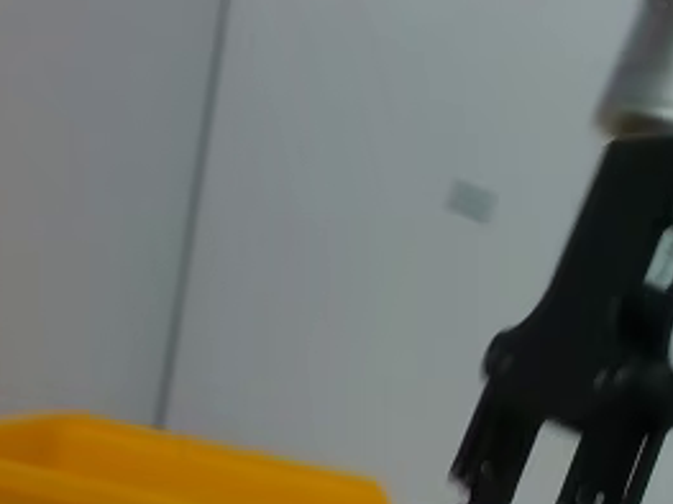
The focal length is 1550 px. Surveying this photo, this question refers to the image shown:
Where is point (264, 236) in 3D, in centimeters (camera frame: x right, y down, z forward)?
(-4.8, -1.0, 105.0)

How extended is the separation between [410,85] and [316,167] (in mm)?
84

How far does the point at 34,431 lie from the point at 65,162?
173 mm

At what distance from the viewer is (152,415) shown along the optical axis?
106.3 centimetres

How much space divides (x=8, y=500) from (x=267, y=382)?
1.307ft

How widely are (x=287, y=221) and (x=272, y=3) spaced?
14.4cm

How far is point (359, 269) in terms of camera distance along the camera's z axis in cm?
102.5

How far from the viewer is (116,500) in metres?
0.636

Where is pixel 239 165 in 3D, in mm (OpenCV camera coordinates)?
(-65, -58, 1057)

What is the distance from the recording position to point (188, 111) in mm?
1033

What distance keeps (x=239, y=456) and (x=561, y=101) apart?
0.346 metres

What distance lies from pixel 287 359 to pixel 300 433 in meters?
0.051

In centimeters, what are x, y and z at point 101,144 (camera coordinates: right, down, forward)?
(-13.7, -6.2, 92.1)

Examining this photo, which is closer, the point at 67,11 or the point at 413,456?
the point at 67,11

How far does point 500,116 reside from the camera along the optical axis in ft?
3.239

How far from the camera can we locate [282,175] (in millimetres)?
1046

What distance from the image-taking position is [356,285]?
102.5 cm

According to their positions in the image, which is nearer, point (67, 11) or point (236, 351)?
point (67, 11)

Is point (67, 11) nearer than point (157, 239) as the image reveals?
Yes

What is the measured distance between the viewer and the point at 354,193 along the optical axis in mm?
1027

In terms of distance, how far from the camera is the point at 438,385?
1.001 m
